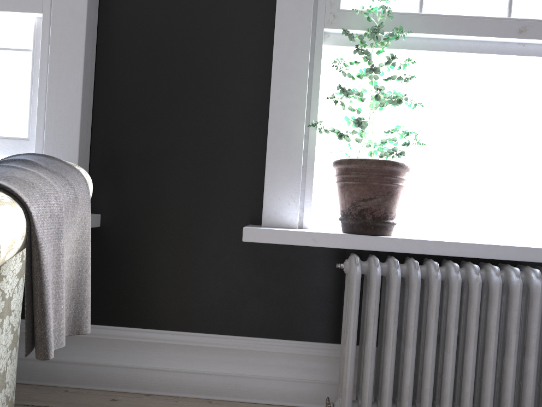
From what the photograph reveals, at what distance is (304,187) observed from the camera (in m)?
2.41

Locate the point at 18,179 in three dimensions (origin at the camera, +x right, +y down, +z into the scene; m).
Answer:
(-0.66, -0.06, 1.26)

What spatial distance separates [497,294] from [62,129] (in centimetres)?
218

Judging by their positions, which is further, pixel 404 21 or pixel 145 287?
pixel 145 287

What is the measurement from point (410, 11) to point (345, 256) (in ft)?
4.13

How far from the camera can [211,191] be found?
8.28ft

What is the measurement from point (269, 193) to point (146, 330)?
0.98m

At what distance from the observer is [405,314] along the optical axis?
220cm

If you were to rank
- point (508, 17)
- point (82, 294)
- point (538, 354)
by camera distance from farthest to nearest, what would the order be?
point (508, 17) → point (538, 354) → point (82, 294)

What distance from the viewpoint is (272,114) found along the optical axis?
2.37 meters

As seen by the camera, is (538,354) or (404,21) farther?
(404,21)

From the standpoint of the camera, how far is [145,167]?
2.54 m

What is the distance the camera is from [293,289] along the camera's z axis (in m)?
2.50

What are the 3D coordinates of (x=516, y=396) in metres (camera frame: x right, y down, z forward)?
(1.12, 0.88, 2.18)

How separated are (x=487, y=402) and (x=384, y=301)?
1.98ft

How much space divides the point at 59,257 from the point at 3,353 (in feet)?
1.51

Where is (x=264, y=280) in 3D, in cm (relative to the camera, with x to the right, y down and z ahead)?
(-4, 40, 251)

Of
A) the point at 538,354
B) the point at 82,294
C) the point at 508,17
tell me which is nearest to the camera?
the point at 82,294

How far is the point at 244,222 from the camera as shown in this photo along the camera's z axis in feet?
8.25

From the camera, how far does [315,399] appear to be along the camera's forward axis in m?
2.45

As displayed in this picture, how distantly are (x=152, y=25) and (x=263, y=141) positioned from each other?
84 cm

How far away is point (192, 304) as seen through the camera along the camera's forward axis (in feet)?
8.29

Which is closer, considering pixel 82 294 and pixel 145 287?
pixel 82 294
